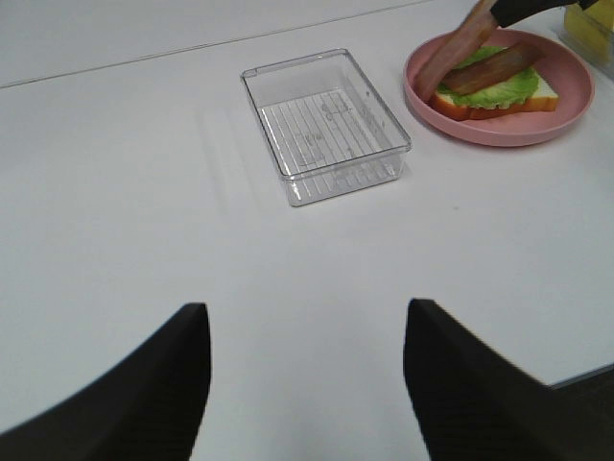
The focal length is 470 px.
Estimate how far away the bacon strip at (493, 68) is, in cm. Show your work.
Actual size: about 12.1 cm
Edge pixels: (449, 87), (539, 49)
Size in the image = sqrt((539 - 449)^2 + (87 - 49)^2) = 98 px
Depth = focal length * actual size / size in the image = 470 * 12.1 / 98 = 58.0 cm
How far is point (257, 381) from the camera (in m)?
0.360
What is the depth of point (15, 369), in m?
0.378
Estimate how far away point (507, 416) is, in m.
0.070
